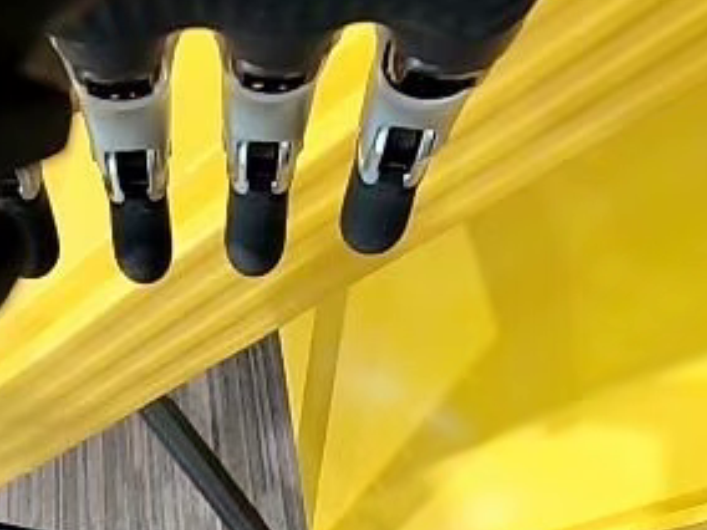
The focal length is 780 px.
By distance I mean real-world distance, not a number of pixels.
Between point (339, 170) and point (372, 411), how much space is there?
1.636 feet

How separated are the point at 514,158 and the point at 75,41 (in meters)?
0.117

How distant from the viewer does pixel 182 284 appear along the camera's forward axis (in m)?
0.205

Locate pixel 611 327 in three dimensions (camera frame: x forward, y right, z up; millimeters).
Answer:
(556, 168, -44)

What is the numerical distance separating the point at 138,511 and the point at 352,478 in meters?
0.438

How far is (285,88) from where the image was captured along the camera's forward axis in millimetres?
139

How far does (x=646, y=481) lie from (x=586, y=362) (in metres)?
0.088

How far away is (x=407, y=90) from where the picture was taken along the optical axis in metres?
0.130

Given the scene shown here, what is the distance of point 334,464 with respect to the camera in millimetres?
674

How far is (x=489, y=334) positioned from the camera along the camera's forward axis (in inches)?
24.09

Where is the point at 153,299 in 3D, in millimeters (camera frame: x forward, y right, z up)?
(208, -54, -9)

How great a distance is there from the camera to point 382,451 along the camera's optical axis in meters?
0.645

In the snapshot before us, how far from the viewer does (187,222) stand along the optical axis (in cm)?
19.8

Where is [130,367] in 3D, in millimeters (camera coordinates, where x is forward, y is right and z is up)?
(229, -67, -30)

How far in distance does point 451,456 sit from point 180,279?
1.428 ft

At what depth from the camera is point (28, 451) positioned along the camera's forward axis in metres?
0.262

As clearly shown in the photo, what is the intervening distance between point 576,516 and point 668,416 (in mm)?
84

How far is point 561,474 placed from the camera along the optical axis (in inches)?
21.30
